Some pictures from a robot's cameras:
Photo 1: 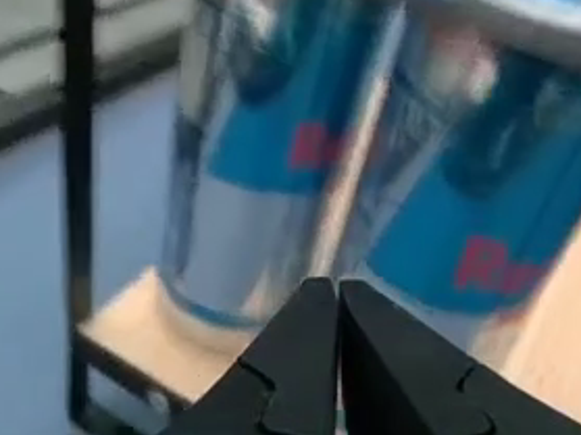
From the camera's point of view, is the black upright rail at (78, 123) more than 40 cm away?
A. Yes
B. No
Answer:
B
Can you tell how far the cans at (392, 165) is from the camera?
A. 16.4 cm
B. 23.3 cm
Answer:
A
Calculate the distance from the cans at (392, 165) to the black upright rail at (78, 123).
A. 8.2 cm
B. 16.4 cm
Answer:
A
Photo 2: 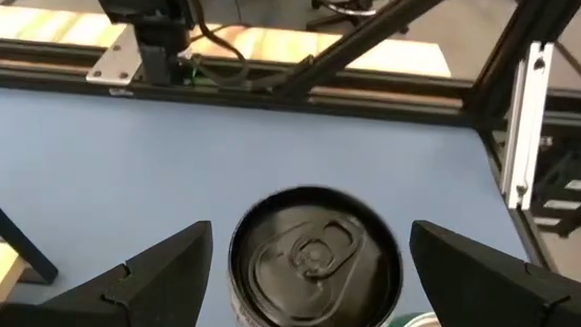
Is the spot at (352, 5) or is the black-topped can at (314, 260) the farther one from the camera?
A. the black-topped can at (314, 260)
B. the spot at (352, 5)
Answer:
B
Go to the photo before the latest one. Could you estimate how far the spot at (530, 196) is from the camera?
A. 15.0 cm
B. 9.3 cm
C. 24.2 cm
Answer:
A
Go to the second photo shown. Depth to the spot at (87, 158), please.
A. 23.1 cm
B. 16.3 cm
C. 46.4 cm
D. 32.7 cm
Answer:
D
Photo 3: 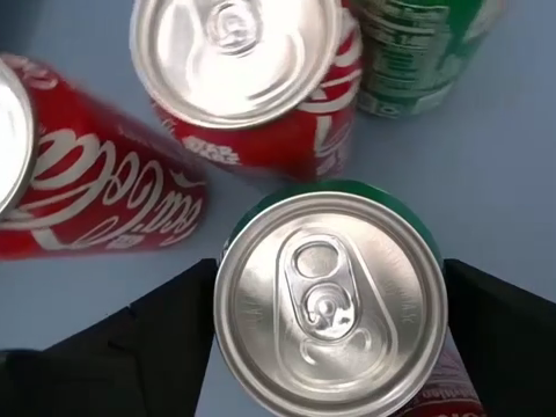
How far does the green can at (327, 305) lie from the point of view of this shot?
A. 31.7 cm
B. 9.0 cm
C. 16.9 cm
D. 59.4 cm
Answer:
B
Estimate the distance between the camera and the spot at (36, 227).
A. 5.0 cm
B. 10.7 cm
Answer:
B
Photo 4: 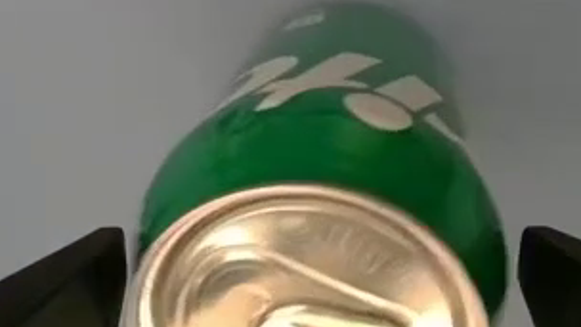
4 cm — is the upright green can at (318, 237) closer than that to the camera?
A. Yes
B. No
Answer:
B
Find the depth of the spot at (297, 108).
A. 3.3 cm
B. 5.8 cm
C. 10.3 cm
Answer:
C
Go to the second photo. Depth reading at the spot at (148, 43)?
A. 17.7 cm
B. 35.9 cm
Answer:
B
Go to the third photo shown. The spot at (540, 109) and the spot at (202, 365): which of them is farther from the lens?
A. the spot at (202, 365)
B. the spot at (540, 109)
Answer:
B
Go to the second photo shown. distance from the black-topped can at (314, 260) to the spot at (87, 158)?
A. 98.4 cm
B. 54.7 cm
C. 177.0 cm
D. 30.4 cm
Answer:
D
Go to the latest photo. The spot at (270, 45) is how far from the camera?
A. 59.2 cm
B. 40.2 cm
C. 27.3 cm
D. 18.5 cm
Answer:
D
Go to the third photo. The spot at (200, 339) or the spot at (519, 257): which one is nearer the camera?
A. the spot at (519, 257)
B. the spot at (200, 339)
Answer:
B
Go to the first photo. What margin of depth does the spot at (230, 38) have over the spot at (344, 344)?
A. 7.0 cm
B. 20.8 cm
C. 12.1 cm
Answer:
A
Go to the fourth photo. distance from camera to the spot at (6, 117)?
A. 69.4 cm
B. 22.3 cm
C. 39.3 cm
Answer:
B
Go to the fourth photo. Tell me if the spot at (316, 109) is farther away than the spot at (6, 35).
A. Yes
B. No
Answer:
B
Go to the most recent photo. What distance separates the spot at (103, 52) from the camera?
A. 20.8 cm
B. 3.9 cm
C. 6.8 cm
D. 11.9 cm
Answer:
A
